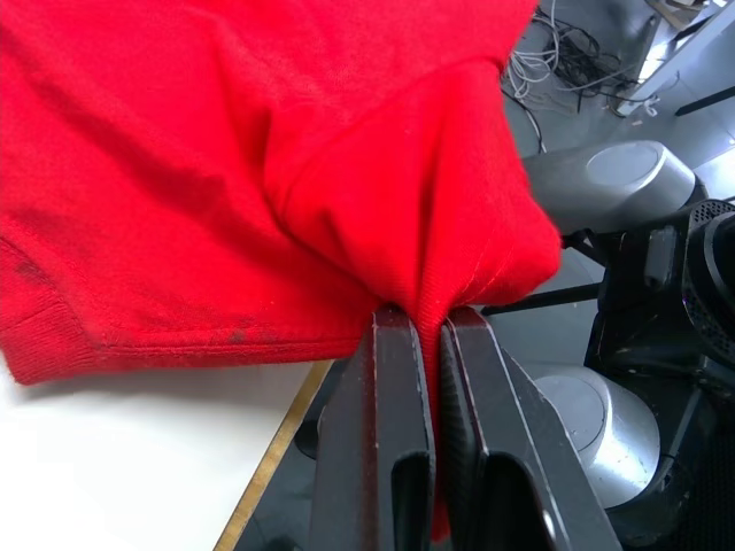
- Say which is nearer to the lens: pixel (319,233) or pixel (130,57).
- Pixel (319,233)
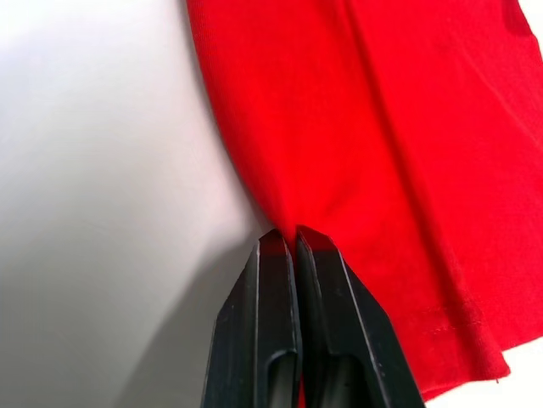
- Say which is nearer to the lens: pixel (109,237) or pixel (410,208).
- Pixel (109,237)
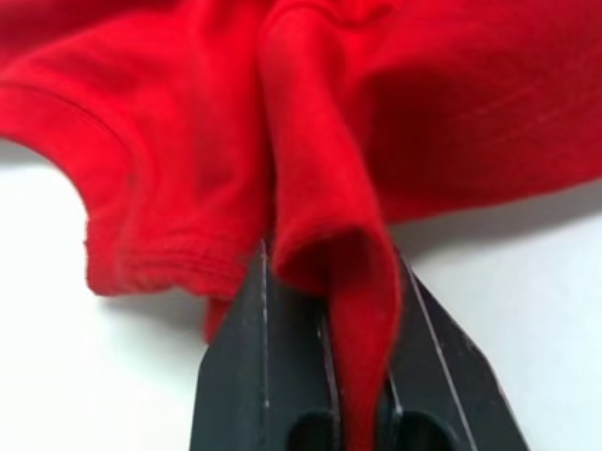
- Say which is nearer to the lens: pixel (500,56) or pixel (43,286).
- Pixel (500,56)
